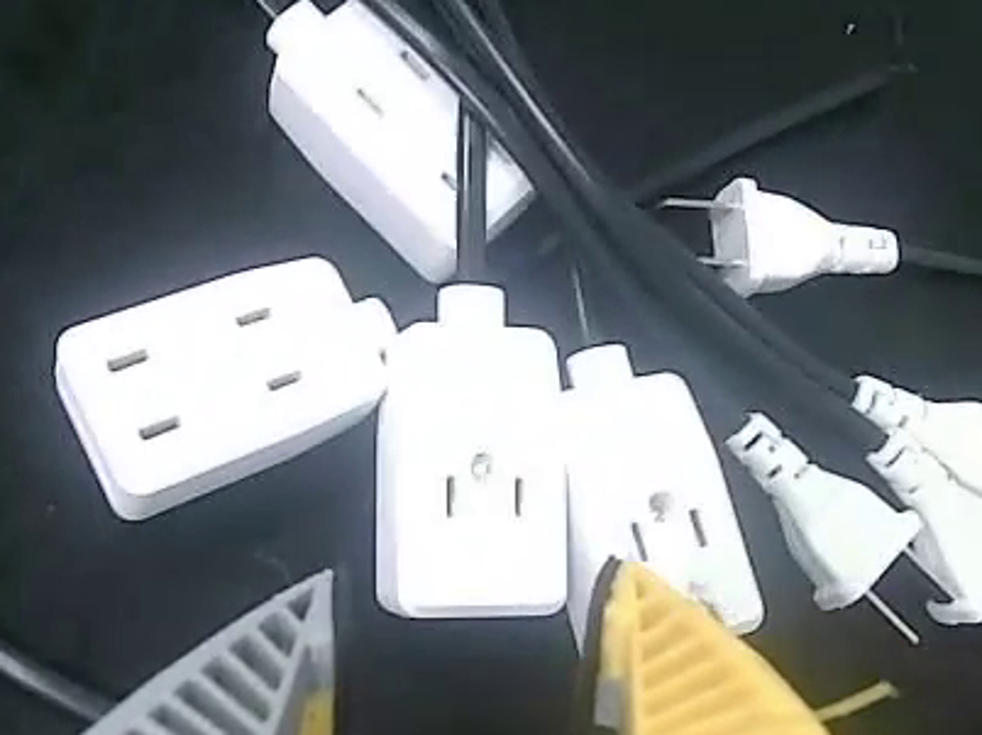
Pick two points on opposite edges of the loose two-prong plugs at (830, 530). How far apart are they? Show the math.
Actual size ≈ 1.9 cm
Edges: (804, 571), (860, 485)
Size in pixels = √((860 − 804)² + (571 − 485)²) = 103 px
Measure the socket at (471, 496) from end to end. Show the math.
Actual size ≈ 5.6 cm
Edges: (471, 284), (471, 616)
Size in pixels = 616 − 284 = 332 px
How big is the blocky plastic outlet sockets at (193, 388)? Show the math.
Actual size ≈ 5.5 cm
Edges: (80, 435), (385, 309)
Size in pixels = √((385 − 80)² + (435 − 309)²) = 330 px
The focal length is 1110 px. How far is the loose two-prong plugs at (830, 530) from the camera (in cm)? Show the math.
Distance = focal length × actual size ÷ size in pixels = 1110 × 1.9 ÷ 103 = 20.5 cm
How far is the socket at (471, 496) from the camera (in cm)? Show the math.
Distance = focal length × actual size ÷ size in pixels = 1110 × 5.6 ÷ 332 = 18.7 cm
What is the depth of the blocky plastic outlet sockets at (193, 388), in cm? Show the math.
Distance = focal length × actual size ÷ size in pixels = 1110 × 5.5 ÷ 330 = 18.5 cm
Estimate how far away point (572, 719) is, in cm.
19.8
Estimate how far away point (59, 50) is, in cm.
20.6
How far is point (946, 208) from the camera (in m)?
0.248
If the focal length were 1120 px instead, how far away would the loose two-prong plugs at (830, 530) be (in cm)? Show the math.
Distance = focal length × actual size ÷ size in pixels = 1120 × 1.9 ÷ 103 = 20.7 cm
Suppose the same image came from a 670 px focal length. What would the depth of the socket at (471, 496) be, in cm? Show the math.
Distance = focal length × actual size ÷ size in pixels = 670 × 5.6 ÷ 332 = 11.3 cm
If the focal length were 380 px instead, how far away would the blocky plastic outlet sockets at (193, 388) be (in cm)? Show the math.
Distance = focal length × actual size ÷ size in pixels = 380 × 5.5 ÷ 330 = 6.3 cm
